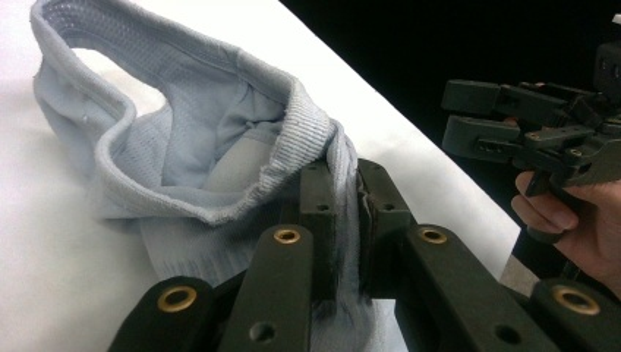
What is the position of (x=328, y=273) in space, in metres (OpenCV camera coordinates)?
(0.005, 0.024, 0.079)

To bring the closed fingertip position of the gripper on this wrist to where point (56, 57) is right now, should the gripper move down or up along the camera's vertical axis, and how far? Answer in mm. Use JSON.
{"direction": "up", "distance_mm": 62}

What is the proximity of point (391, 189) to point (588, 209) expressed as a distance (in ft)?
0.757

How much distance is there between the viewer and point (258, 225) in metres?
0.129

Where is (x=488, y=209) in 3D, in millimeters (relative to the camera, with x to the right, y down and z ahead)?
(215, 39, 378)

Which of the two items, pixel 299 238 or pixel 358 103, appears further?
pixel 358 103

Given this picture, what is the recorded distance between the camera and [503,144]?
7.62 inches

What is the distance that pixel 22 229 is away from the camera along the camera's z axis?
0.170m

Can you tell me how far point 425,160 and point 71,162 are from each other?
1.135 feet

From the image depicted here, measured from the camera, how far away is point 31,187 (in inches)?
7.28

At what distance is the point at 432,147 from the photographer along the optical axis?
0.409 m

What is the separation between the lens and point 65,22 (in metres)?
0.162

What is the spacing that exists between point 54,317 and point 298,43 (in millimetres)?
390

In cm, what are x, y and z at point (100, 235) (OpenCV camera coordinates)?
(-12.3, 3.5, 18.5)

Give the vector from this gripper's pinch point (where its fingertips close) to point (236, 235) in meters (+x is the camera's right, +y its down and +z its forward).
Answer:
(-0.040, 0.017, 0.017)

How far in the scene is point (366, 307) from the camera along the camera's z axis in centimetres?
8.6

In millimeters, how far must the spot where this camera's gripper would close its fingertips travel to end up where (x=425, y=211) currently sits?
242

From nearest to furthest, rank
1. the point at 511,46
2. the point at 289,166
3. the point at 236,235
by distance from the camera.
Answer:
the point at 289,166 < the point at 236,235 < the point at 511,46

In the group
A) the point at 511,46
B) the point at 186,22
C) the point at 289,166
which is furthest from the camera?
the point at 511,46

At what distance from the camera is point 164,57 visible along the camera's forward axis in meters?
0.164

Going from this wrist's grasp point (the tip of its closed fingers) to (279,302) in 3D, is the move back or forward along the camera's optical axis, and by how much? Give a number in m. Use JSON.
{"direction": "back", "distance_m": 0.059}

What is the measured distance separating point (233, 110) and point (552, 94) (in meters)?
0.249

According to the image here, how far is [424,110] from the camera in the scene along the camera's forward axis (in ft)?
2.365

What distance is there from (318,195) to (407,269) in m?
0.029

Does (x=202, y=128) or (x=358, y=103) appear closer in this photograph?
(x=202, y=128)

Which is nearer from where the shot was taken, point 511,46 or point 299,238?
point 299,238

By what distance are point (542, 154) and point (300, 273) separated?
0.186 meters
